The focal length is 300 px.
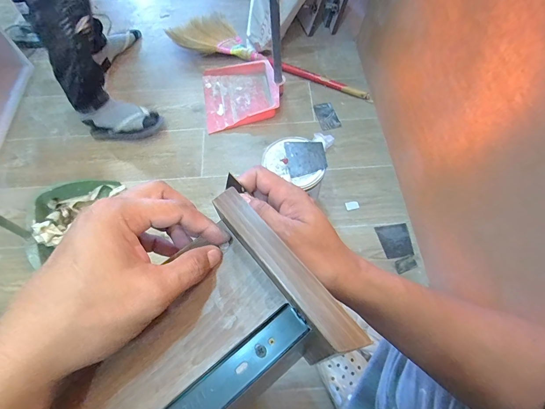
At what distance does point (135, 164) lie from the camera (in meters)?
1.026

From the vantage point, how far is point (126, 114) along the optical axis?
102.4cm

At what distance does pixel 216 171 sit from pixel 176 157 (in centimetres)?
15.7

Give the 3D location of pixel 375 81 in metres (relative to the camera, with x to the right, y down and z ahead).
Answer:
(0.360, -0.431, 1.061)

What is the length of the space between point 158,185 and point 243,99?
97.4cm

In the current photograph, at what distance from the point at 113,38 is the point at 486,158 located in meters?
1.373

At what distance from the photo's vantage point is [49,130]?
3.614ft

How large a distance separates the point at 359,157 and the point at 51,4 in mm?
914

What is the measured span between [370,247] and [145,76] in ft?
3.483

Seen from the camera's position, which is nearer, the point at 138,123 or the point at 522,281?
the point at 522,281

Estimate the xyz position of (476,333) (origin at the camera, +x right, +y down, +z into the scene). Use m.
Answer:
(0.177, 0.111, 0.262)

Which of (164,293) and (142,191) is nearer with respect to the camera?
(164,293)

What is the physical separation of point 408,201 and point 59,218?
102.5 centimetres

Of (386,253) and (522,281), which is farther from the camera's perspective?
(386,253)

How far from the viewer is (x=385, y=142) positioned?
1.017 meters

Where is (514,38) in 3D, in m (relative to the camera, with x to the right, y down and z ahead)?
(0.435, -0.298, 0.543)

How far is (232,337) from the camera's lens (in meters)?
0.212

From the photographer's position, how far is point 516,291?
577 mm

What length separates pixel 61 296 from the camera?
0.162 metres

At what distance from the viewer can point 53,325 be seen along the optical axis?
15.8cm

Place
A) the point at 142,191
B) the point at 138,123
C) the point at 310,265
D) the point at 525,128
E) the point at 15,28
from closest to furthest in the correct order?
1. the point at 142,191
2. the point at 310,265
3. the point at 525,128
4. the point at 138,123
5. the point at 15,28

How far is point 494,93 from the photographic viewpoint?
23.25 inches

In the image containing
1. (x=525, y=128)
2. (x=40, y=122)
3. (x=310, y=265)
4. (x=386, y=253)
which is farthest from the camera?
(x=40, y=122)
